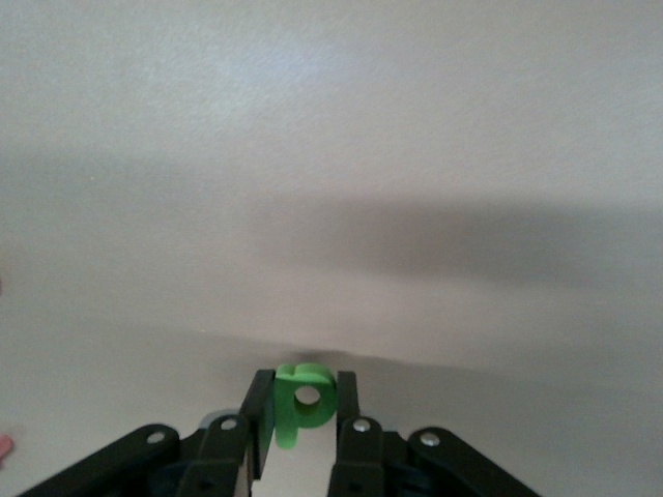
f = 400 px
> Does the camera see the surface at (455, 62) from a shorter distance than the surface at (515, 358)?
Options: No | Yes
Yes
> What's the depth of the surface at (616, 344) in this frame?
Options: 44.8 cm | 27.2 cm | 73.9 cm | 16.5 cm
16.5 cm
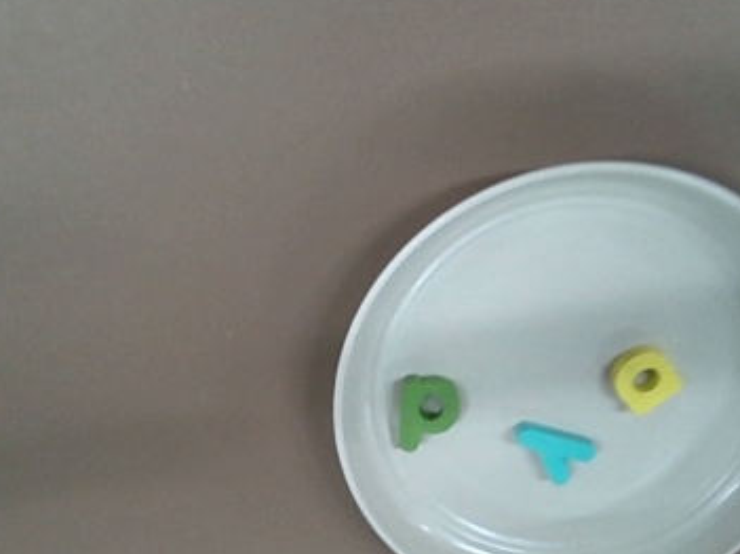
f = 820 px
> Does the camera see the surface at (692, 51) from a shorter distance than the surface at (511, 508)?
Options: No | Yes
Yes
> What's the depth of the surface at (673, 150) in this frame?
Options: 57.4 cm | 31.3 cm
31.3 cm
